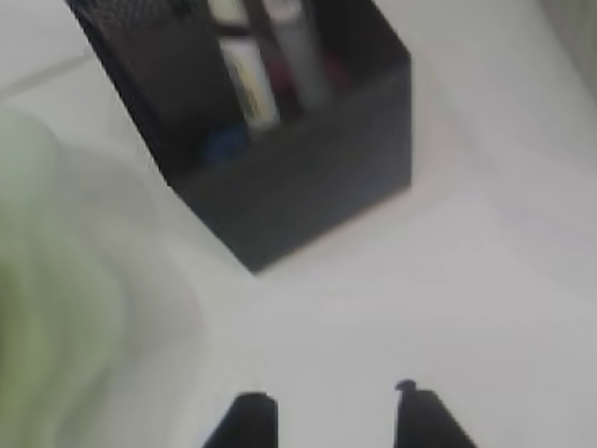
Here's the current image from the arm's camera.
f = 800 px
From this vantage point, how far off is pixel (471, 121)? Round it. 31 cm.
From this vantage point, how far off is pixel (579, 336)? Round it. 28 cm.
Could you estimate how far pixel (525, 156) is from the camera? Round it. 30 cm.
How far is pixel (471, 121) away from pixel (494, 417)? Round it. 11 cm.
